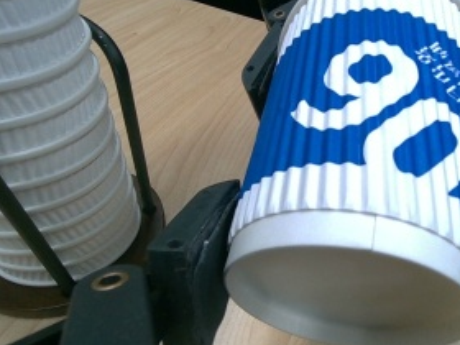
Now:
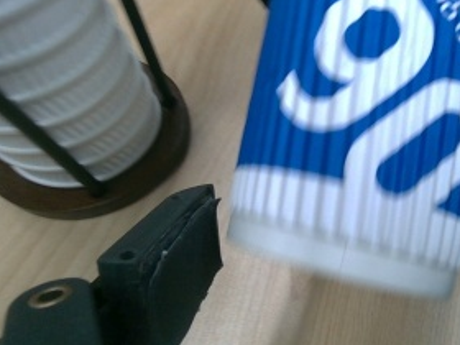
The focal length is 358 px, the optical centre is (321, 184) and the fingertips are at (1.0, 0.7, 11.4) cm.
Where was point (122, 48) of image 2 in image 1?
[115, 150]
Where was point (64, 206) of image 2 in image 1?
[33, 304]
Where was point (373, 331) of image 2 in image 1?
out of view
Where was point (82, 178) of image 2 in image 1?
[58, 276]
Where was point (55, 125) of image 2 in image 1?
[47, 228]
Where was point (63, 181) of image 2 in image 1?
[38, 280]
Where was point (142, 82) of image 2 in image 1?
[130, 193]
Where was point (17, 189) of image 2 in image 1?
out of view
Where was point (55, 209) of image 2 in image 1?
[22, 307]
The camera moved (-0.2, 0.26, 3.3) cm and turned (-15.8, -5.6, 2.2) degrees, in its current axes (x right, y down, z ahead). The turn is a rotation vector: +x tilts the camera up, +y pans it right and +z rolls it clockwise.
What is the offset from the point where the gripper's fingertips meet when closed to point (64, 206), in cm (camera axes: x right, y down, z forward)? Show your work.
In image 1: (33, 304)
Lens distortion: small
Corrected for the turn = (33, 304) rotated by (15.8, 5.6, -2.2) degrees = (102, 206)
Parallax in x = 102 - 64 = 38 px
Pixels from centre = 102 - 321 = -219 px
Depth = (focal length * move right - pixels from centre * move ahead) / parallax = (358 * (-0.2) - (-219) * 3.3) / 38 = (-71.6 - (-722.7)) / 38 = 651.1 / 38 = 17.1 cm
Right of the camera = (x - centre x) * depth / focal length = (64 - 321) * 17.1 / 358 = -12.3 cm
Down from the camera = (y - centre y) * depth / focal length = (206 - 184) * 17.1 / 358 = 1.1 cm
From the fingertips = (right, down, depth) - fingertips = (-12.3, 1.1, 17.1) - (1.0, 0.7, 11.4) = (-13.3, 0.4, 5.7) cm
Between the fingers? no
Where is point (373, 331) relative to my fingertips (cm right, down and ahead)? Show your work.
In image 1: out of view, so can't triangulate
Estimated depth ~ 16.7 cm
Right of the camera = (x - centre x) * depth / focal length = (373 - 321) * 16.7 / 358 = 2.4 cm
Down from the camera = (y - centre y) * depth / focal length = (331 - 184) * 16.7 / 358 = 6.9 cm
From the fingertips = (right, down, depth) - fingertips = (2.4, 6.9, 16.7) - (1.0, 0.7, 11.4) = (1.4, 6.2, 5.3) cm
Between the fingers? no
